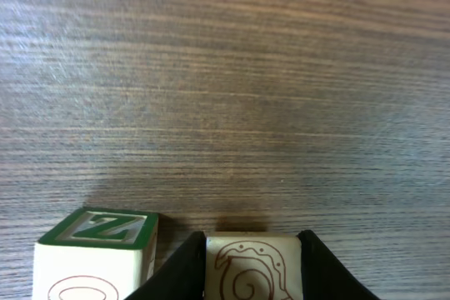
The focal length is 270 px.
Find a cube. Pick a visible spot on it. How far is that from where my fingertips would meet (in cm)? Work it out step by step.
Where the fingertips would meet: at (251, 246), depth ~ 9.5 cm
Cube: at (254, 258), depth ~ 8.7 cm
Ahead = object depth - fingertip depth = 8.7 - 9.5 = -0.8 cm
Right of the fingertips ~ 0.1 cm
Down from the fingertips ~ 0.1 cm
Total distance = sqrt(ahead**2 + right**2 + down**2) = sqrt((-0.8)**2 + 0.1**2 + 0.1**2) = 0.8 cm
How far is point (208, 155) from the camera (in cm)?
11.0
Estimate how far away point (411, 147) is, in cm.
12.6
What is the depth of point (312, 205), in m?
0.12
